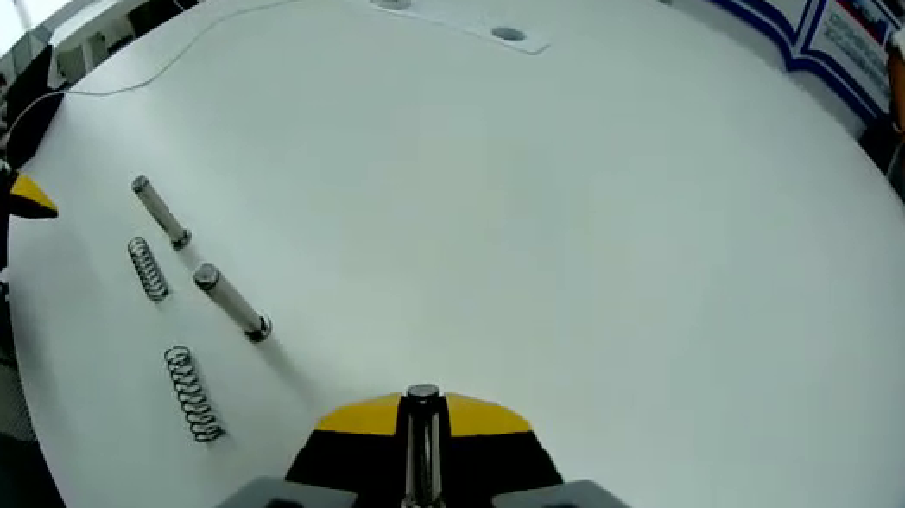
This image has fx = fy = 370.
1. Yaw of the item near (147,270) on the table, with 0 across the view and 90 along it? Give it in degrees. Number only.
37
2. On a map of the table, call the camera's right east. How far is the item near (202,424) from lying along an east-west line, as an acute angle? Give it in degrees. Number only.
49
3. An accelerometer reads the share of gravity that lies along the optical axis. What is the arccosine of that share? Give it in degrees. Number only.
33
